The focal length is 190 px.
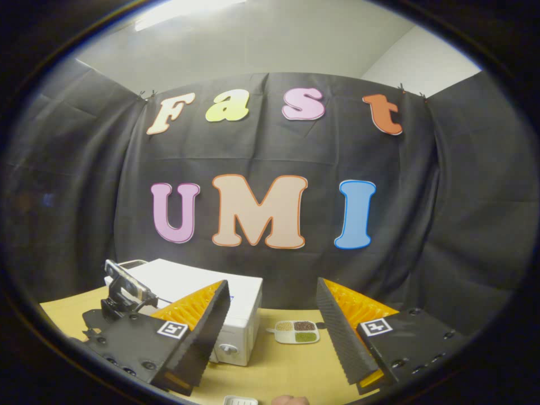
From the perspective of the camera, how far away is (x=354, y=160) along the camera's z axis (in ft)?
2.194

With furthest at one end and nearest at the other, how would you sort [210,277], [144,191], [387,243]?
[144,191] → [387,243] → [210,277]

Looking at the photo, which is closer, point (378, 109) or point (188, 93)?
point (378, 109)

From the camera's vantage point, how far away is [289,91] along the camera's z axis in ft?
2.389

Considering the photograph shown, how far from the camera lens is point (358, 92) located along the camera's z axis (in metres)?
0.685

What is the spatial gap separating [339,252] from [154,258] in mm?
858

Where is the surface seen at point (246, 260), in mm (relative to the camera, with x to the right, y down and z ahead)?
(-94, 260, 683)

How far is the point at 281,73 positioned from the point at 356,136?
57.6 cm

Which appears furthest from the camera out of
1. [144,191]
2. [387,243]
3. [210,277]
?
[144,191]

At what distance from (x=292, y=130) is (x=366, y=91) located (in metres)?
0.521

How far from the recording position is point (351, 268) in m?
0.648

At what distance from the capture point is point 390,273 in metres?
0.638

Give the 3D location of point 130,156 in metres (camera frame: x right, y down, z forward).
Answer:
(-0.821, -0.310, 0.791)

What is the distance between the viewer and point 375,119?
65.8cm

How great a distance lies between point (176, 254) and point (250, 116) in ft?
2.592

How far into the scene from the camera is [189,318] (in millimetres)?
81

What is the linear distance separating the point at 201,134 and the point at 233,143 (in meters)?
0.186

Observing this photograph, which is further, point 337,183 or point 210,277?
point 337,183

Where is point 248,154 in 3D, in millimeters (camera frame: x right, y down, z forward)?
(-87, -224, 717)

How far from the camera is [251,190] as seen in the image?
70.0 centimetres

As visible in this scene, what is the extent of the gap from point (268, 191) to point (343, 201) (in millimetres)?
296

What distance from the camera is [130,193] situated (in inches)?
29.98
